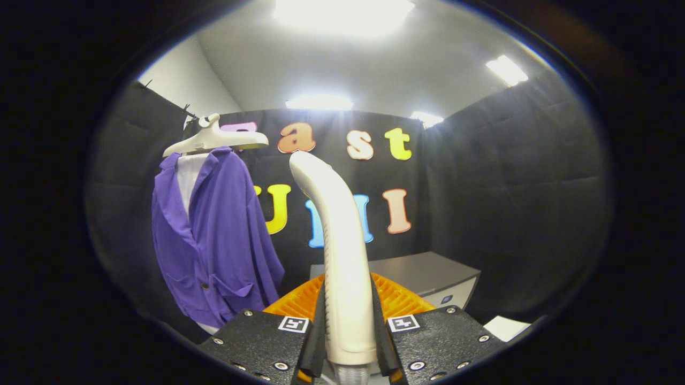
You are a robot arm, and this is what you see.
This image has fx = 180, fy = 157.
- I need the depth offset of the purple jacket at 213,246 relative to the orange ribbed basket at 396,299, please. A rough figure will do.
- About 0.20 metres
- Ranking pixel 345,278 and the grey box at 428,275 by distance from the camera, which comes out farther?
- The grey box at 428,275
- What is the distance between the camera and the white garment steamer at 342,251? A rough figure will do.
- About 0.11 metres
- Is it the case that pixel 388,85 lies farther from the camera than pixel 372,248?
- Yes
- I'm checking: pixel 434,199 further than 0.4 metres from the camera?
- Yes
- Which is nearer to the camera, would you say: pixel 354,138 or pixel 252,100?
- Pixel 354,138
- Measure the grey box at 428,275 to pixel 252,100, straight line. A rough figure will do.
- About 3.63 metres
